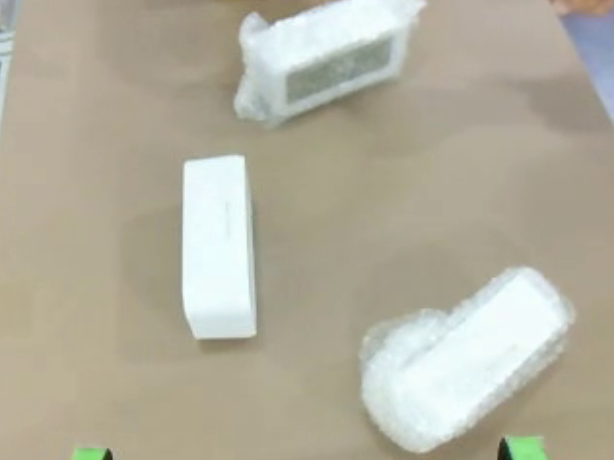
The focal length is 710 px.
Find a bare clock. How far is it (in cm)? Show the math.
Position in the image: (218, 245)
Edge pixels: (213, 158), (221, 338)
Span in pixels = √((221 - 213)² + (338 - 158)²) = 180 px
Physical span ≈ 13.8 cm
Depth = focal length · physical span / span in pixels = 710 · 13.8 / 180 = 54.4 cm
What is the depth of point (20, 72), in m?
0.698
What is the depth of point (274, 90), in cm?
61.0
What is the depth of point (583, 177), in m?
0.611
